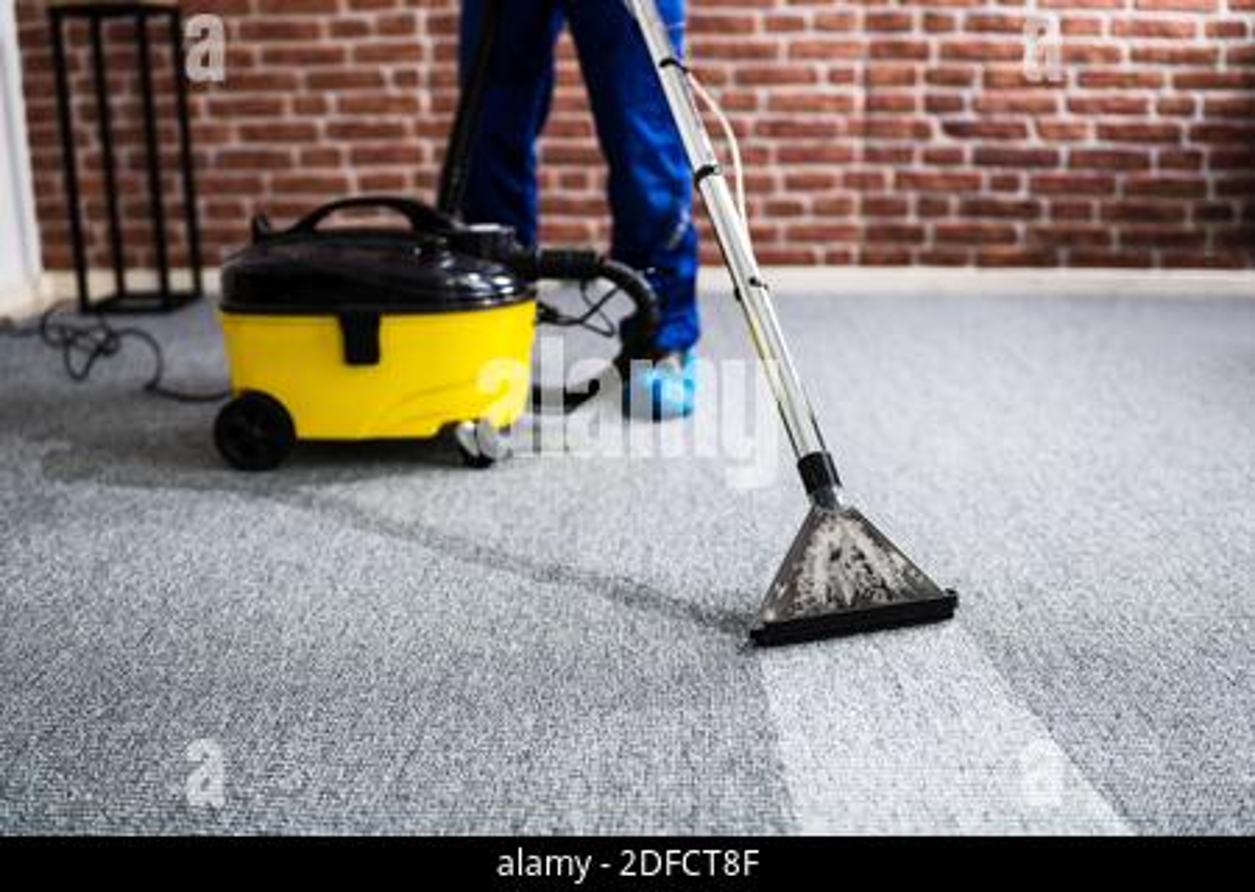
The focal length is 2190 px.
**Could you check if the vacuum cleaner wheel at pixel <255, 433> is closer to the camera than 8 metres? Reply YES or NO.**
YES

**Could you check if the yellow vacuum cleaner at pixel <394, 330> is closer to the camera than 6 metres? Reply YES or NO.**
YES

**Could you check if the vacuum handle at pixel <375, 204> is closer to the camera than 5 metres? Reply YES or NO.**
YES

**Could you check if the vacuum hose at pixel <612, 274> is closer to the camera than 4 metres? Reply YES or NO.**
YES

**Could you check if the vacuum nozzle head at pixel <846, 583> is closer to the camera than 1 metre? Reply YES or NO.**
NO

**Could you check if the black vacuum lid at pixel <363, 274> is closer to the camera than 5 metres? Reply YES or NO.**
YES

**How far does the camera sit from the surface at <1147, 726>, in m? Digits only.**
2.33

